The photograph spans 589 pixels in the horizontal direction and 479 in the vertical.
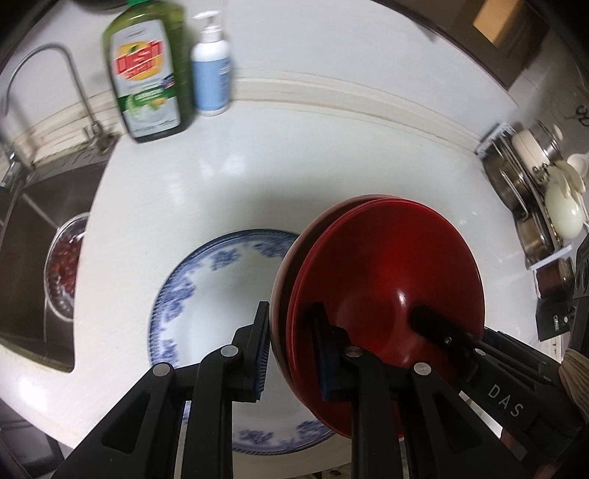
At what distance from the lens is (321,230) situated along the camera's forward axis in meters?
0.11

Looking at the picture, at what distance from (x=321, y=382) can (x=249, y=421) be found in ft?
0.47

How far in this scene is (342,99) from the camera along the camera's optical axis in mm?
354

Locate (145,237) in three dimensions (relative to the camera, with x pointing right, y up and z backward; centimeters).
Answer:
(-16.8, 0.5, -21.6)

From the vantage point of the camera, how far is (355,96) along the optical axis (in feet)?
1.14

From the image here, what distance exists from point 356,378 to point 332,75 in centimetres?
41.8

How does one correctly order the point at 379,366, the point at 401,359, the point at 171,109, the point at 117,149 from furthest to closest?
the point at 117,149
the point at 171,109
the point at 401,359
the point at 379,366

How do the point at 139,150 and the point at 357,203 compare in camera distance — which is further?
the point at 139,150

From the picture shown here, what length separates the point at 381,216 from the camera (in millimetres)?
122

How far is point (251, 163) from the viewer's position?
0.28 metres

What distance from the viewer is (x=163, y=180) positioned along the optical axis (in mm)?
249

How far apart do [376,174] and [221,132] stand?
24.2 cm

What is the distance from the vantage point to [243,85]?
301mm

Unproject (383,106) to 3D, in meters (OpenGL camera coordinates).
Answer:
(0.177, 0.267, -0.370)

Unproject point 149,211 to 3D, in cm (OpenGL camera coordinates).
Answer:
(-17.2, 3.6, -22.9)

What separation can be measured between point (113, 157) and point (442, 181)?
58.2 cm

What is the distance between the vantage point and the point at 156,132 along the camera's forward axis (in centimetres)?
24.9

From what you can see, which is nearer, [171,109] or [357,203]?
[357,203]

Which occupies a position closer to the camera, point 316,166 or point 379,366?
point 379,366

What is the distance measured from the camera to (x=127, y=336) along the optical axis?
0.17 meters

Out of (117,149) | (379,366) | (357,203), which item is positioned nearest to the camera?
(379,366)

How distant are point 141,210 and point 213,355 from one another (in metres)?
0.23

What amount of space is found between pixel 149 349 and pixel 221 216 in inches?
6.39
